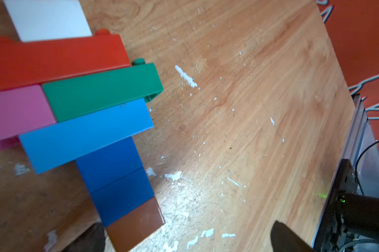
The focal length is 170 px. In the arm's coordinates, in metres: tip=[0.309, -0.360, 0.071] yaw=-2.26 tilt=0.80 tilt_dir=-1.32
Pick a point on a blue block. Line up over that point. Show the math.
Blue block: at (89, 115)
Where the gripper would land: (167, 218)
Error right in the image ≈ -0.052 m
Error up in the image ≈ 0.060 m
Image right, in the arm's axes = (cos(yaw), sin(yaw)) = (cos(-2.26), sin(-2.26)) = (-0.636, -0.772)
Image up, in the arm's axes = (-sin(yaw), cos(yaw)) = (0.772, -0.636)
Move = error right × image right + error up × image up = -0.052 × (-0.636, -0.772) + 0.060 × (0.772, -0.636) = (0.079, 0.002) m
New position = tip + move = (0.309, -0.360) + (0.079, 0.002) = (0.388, -0.358) m
Length of the move = √(0.079² + 0.002²) = 0.079 m
Lined up already (within 0.02 m)? 0.079 ≥ 0.02, so no
